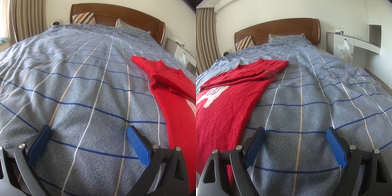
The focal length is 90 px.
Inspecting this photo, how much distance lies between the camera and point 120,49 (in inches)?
12.76

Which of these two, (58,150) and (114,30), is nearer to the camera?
(58,150)

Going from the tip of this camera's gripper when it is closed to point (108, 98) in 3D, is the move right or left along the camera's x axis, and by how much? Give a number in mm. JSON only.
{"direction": "right", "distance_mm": 27}

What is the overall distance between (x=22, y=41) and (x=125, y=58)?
67.0 centimetres

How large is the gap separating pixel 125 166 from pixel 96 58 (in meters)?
0.22

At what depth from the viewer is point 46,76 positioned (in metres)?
0.15

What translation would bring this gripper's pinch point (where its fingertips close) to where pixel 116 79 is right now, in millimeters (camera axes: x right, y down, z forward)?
(47, -72, 33)

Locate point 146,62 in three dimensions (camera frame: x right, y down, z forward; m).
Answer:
(0.129, -0.093, 0.209)

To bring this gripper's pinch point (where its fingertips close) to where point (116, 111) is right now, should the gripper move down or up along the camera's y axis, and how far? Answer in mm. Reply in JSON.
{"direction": "up", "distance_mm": 21}

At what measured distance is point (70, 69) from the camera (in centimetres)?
16.6

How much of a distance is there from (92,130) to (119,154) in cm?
3.6

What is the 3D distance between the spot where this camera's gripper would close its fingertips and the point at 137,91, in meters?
0.09

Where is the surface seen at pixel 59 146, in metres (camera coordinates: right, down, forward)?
(-0.035, 0.045, 0.074)

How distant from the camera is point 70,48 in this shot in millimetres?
265

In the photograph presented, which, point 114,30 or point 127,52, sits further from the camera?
point 114,30

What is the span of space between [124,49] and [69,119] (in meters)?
0.36

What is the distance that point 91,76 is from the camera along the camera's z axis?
154 mm

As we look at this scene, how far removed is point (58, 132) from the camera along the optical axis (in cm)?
8.3

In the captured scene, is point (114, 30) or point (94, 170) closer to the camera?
point (94, 170)

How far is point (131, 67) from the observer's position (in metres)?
0.21

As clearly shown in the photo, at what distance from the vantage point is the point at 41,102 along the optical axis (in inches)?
4.18

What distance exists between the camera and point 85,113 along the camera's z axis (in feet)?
0.33

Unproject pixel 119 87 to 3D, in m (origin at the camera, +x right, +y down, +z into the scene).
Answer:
(0.035, -0.017, 0.145)

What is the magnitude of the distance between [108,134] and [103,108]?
0.03 metres

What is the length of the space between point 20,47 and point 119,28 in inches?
51.75

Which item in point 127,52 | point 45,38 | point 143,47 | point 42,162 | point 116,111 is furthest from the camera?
point 143,47

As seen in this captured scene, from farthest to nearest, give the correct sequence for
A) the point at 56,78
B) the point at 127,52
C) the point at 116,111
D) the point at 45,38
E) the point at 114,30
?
1. the point at 114,30
2. the point at 45,38
3. the point at 127,52
4. the point at 56,78
5. the point at 116,111
